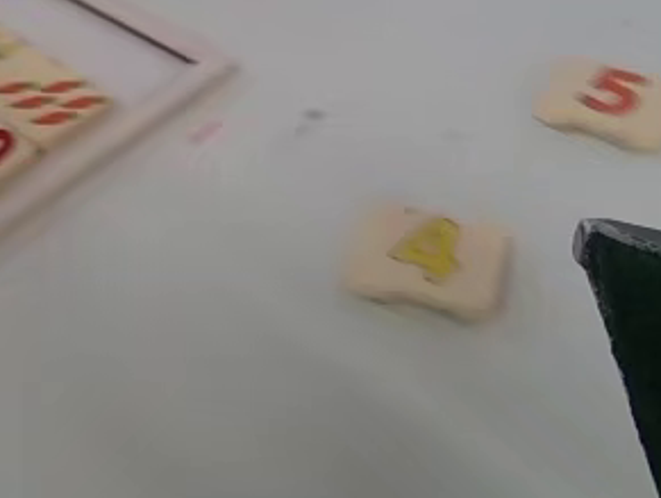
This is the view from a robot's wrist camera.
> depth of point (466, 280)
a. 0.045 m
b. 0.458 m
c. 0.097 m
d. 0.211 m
d.
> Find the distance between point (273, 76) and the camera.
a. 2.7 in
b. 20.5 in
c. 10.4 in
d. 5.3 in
c.
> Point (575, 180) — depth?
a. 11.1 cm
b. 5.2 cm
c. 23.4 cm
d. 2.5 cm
c.
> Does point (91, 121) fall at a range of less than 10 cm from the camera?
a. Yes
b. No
b.
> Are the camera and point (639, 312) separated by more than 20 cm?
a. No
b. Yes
a.
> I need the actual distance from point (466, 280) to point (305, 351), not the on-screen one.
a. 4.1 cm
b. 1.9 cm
a.
